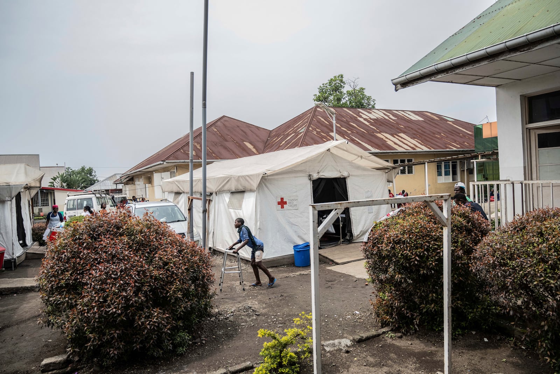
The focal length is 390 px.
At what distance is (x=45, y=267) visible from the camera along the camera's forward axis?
5.18 metres

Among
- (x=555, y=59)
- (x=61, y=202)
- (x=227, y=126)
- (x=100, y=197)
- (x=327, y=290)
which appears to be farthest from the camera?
(x=61, y=202)

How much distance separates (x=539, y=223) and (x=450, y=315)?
4.31 feet

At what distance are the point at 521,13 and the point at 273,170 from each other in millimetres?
6498

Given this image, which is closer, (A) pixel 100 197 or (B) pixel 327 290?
(B) pixel 327 290

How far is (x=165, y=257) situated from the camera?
5113 millimetres

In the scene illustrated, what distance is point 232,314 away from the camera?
6.49 metres

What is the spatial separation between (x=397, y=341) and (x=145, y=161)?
25.5 m

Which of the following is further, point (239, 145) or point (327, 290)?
point (239, 145)

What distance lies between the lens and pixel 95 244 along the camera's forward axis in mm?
5109

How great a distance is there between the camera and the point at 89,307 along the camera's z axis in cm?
450

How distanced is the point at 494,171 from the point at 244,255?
767 centimetres

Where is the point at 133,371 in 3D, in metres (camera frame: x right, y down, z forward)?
(-1.75, 2.19, 4.59)

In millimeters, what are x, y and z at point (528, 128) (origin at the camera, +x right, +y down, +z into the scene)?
(4382, -1030, 6805)

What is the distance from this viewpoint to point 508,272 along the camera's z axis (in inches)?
152

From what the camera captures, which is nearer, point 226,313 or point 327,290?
point 226,313

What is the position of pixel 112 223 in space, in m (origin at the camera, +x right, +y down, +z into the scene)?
(-2.36, 0.52, 5.45)

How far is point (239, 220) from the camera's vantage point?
8445 mm

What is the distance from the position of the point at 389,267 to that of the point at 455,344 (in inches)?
46.3

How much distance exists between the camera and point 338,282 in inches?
337

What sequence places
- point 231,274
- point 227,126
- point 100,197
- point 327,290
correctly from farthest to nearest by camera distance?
1. point 227,126
2. point 100,197
3. point 231,274
4. point 327,290

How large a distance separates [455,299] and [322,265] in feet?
18.8

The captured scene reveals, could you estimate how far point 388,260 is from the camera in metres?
5.07
